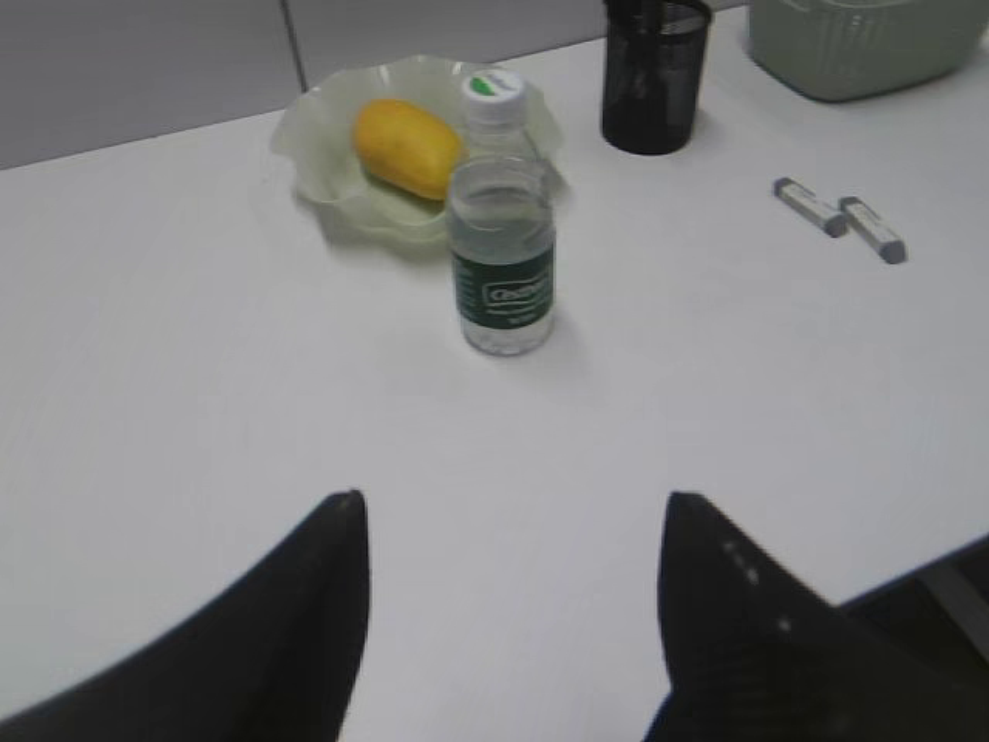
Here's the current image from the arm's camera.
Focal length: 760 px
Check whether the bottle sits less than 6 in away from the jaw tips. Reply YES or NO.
NO
